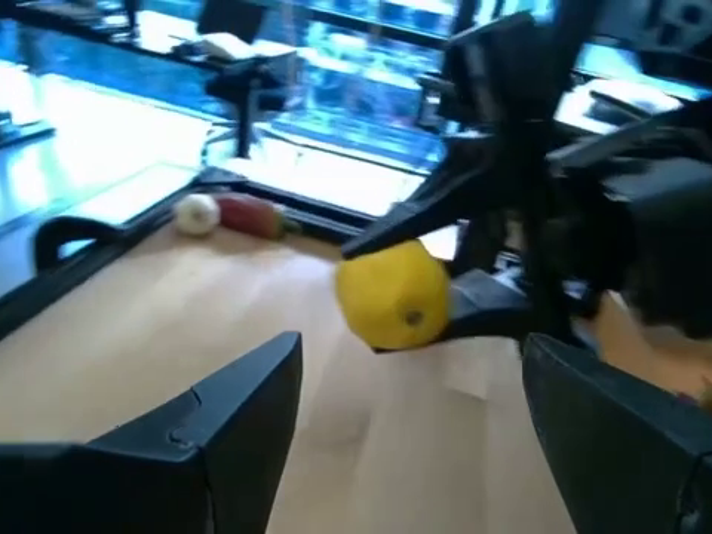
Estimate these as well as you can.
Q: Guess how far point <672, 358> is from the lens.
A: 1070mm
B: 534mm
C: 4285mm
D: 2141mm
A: B
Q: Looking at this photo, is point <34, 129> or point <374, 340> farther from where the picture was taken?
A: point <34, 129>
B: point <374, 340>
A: A
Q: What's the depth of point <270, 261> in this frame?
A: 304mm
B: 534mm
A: B
